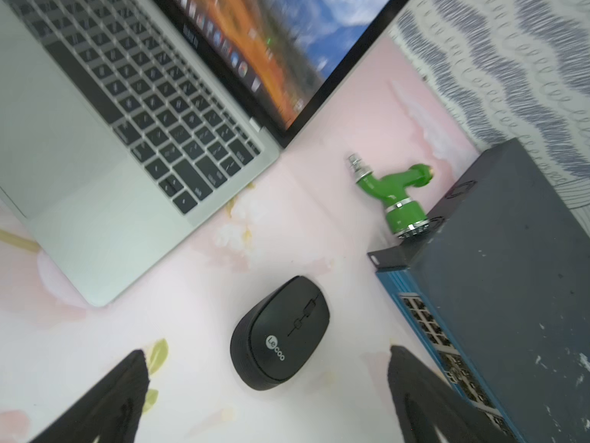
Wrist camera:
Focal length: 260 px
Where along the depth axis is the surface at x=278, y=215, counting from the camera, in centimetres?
27.0 centimetres

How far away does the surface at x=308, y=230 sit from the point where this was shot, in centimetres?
28.0 centimetres

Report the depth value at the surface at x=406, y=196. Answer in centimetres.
30.8 centimetres

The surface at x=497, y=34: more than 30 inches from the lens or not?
No

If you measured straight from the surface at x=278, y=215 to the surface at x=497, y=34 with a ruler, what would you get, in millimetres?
372 millimetres

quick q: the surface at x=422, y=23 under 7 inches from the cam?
No

